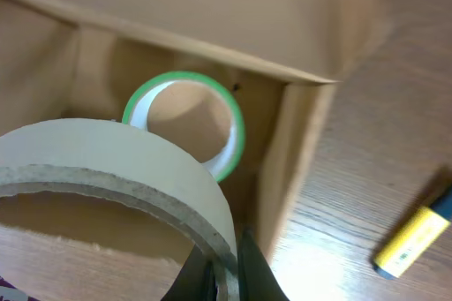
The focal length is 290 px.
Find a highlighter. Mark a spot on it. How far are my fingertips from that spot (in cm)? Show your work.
Where the fingertips would meet: pixel (227, 246), depth ≈ 9.5 cm
Highlighter: pixel (423, 229), depth ≈ 27.5 cm
Ahead = object depth - fingertip depth = 27.5 - 9.5 = 18.0 cm
Right of the fingertips ≈ 19.0 cm
Down from the fingertips ≈ 5.1 cm
Straight-line distance = √(ahead² + right² + down²) = √(18.0² + 19.0² + 5.1²) = 26.7 cm
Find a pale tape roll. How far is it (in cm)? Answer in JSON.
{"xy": [92, 158], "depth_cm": 6.5}
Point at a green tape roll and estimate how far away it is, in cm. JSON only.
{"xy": [222, 164], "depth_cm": 23.7}
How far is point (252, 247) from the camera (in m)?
0.081
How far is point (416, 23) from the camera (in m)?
0.251
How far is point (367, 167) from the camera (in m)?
0.278
